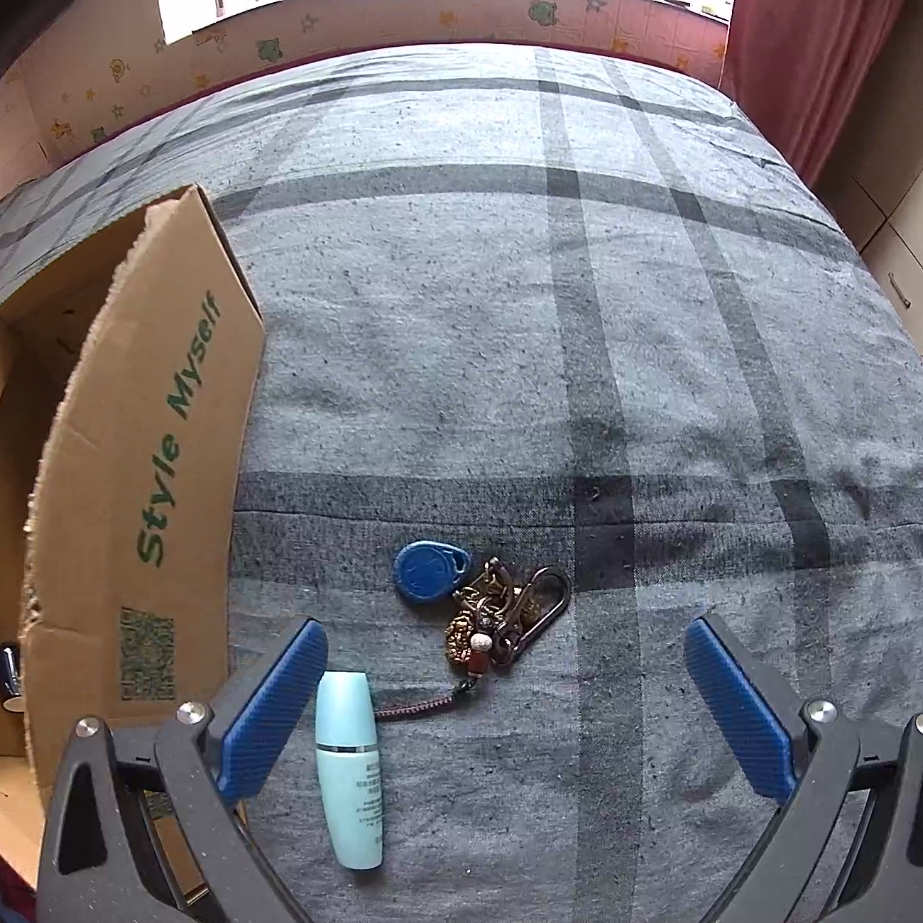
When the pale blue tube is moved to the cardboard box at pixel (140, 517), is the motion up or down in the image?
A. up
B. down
A

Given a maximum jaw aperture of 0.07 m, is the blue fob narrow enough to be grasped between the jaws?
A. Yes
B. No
A

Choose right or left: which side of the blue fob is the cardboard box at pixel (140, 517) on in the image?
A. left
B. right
A

